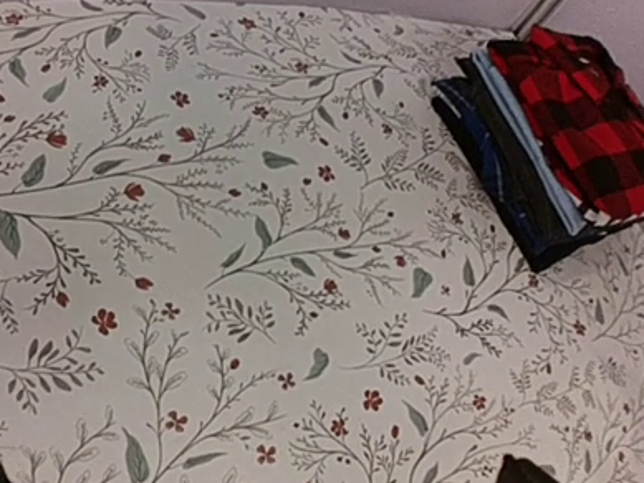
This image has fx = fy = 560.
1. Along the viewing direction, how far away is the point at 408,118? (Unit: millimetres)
approx. 588 millimetres
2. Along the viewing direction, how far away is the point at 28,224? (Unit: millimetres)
approx. 348 millimetres
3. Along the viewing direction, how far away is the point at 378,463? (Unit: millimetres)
approx. 380 millimetres
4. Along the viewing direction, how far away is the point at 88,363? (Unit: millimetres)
approx. 324 millimetres
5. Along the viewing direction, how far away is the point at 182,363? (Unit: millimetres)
approx. 354 millimetres
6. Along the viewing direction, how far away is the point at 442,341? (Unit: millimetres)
approx. 461 millimetres
